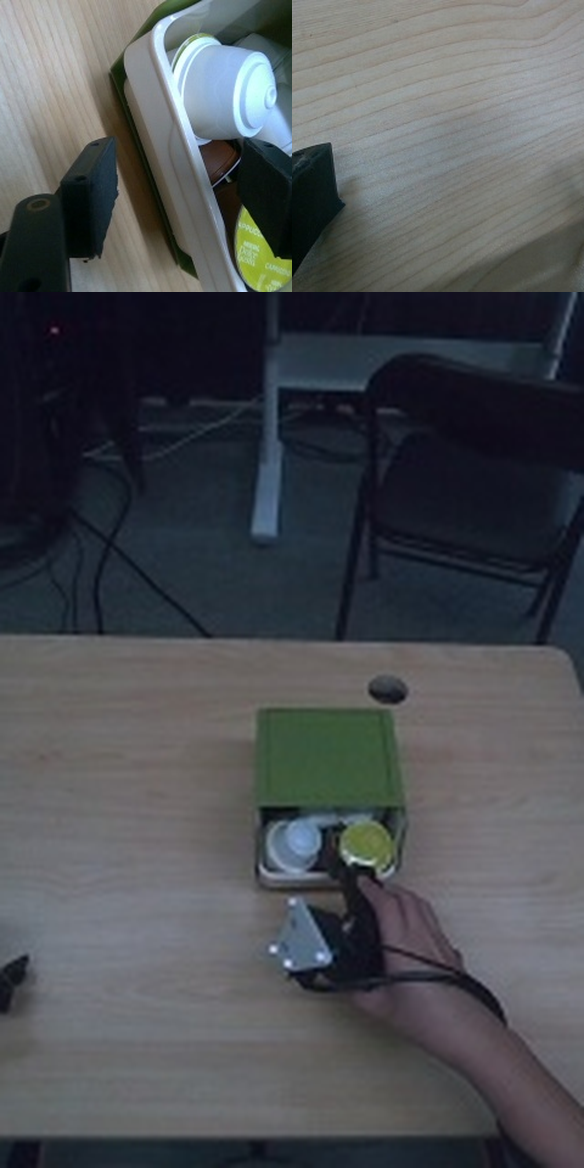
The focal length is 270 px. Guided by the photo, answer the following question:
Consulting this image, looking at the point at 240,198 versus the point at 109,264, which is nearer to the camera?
the point at 240,198

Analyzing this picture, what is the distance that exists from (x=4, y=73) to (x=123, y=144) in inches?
2.95

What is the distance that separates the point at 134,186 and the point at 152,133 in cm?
5.9

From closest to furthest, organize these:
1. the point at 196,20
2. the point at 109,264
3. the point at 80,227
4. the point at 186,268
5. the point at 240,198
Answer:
the point at 80,227, the point at 240,198, the point at 196,20, the point at 109,264, the point at 186,268

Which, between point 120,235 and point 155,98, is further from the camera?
point 120,235

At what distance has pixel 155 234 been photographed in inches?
6.69

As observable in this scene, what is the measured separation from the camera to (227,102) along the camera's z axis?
0.107 metres

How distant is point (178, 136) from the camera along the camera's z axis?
10.8 cm

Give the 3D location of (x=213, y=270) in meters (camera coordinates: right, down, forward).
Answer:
(0.029, 0.053, 0.111)

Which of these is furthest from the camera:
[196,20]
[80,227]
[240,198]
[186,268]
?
[186,268]

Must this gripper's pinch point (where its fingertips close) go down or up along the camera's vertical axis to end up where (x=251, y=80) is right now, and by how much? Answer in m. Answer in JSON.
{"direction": "up", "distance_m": 0.033}

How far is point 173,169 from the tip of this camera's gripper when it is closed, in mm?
4

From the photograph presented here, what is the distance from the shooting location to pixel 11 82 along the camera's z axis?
0.123 m

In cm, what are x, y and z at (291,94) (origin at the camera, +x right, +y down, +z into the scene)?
(7.8, -2.8, 13.9)

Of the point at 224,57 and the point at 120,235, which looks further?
the point at 120,235

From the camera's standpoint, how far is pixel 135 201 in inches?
6.44

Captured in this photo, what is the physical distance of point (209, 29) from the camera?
5.55 inches

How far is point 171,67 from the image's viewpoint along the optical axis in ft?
0.355

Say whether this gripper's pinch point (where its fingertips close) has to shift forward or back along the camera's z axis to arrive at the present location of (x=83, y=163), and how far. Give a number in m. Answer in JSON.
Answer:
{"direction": "back", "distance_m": 0.034}

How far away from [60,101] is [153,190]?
79 mm

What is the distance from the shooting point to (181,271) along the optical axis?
181mm

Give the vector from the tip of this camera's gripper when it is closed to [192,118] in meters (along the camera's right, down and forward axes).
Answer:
(0.009, -0.018, 0.004)

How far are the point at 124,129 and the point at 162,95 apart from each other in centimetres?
6.6

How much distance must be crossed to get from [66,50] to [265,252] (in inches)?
5.65

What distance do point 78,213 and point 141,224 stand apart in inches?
3.93

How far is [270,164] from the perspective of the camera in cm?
7.5

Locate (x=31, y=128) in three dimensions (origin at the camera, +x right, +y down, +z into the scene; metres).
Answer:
(-0.054, -0.008, 0.125)
